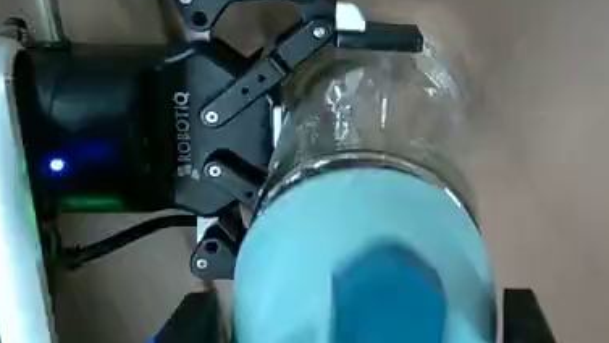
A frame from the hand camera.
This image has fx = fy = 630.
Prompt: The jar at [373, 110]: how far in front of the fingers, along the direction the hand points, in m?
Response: 0.046

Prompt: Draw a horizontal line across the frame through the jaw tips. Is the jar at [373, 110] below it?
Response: no

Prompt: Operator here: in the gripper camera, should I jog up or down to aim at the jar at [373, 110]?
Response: up

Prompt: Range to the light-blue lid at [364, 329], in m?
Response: 0.111

